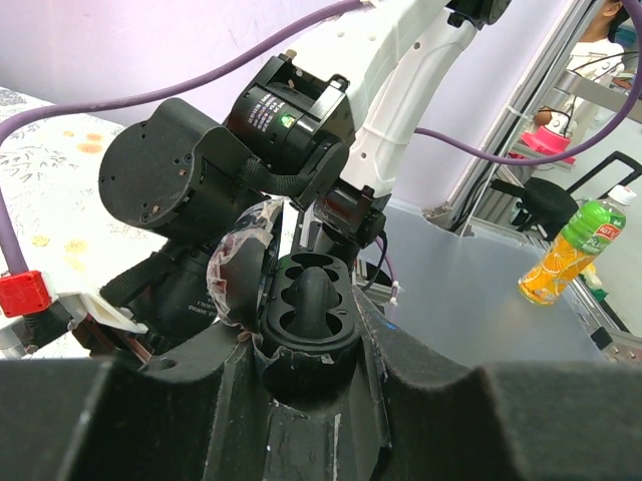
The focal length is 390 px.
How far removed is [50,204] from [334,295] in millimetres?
507

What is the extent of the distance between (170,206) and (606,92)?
0.732m

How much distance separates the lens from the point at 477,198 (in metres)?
0.738

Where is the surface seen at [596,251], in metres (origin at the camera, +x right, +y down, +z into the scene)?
(0.427, 0.010, 0.587)

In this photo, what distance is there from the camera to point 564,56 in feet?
1.991

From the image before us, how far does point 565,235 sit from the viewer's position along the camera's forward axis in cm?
60.8

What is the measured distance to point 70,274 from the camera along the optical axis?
210mm

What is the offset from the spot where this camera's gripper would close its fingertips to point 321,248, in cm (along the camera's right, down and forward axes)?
(1.2, -1.3, 37.2)

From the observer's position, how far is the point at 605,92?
62.6 centimetres

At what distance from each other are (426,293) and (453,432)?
1.933 feet

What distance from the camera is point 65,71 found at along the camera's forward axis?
2.288 ft

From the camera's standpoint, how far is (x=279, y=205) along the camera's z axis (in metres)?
0.121

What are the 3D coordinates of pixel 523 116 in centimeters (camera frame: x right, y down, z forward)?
(35.8, -21.7, 66.5)

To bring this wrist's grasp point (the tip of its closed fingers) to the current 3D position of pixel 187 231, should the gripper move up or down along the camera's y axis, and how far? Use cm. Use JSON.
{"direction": "up", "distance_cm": 2.5}

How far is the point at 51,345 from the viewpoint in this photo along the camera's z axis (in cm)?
34.8

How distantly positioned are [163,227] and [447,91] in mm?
626

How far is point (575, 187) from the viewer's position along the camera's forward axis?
5.904 ft

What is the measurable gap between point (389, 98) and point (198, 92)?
43.2 cm

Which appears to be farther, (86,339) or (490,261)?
(490,261)

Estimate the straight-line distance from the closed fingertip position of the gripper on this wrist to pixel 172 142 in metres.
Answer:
0.106

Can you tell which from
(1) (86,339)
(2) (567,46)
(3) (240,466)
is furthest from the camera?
(2) (567,46)

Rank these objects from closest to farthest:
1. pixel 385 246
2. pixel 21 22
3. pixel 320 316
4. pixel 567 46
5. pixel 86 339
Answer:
pixel 320 316, pixel 86 339, pixel 385 246, pixel 567 46, pixel 21 22

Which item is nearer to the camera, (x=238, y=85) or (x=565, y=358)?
(x=565, y=358)

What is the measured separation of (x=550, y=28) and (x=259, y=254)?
73.1 centimetres

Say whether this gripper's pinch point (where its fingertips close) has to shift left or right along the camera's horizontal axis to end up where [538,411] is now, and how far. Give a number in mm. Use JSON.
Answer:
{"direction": "right", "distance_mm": 19}

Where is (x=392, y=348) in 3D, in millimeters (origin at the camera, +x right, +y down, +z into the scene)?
(17, 23, 85)

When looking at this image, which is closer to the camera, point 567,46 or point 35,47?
point 567,46
